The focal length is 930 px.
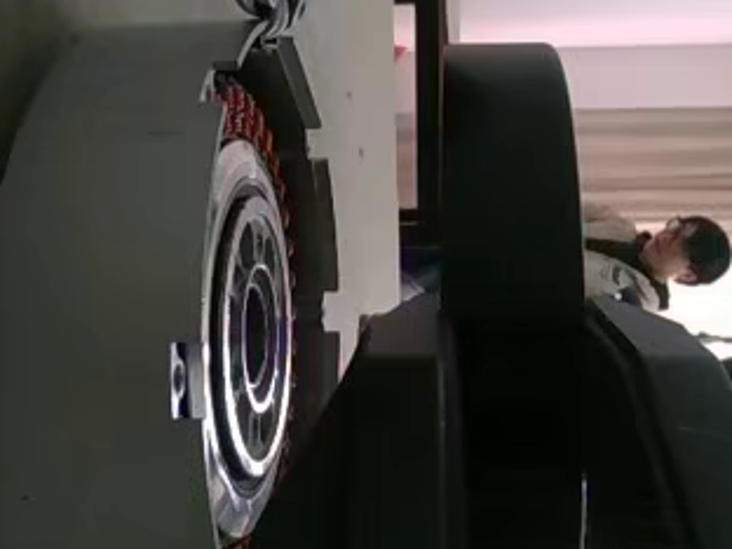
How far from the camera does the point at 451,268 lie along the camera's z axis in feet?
0.295

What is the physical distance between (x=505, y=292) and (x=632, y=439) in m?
0.022

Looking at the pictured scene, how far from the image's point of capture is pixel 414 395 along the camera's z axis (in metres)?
0.073

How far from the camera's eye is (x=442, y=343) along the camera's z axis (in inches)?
3.22

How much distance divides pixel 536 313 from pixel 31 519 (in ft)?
0.207

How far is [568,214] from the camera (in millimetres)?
90

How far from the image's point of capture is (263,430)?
144mm

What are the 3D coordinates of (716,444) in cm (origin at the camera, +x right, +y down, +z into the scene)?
(2.5, 1.2, 6.6)

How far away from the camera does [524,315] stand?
0.284 feet

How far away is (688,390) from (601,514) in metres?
0.013

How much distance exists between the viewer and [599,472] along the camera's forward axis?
78 mm

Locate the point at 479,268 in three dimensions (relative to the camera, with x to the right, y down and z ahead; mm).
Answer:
(11, -1, 89)

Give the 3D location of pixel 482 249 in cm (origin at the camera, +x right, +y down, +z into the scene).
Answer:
(1.1, -0.2, 9.0)

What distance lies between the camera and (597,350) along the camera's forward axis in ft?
0.265

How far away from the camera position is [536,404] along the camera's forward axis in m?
0.087

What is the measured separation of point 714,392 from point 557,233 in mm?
25
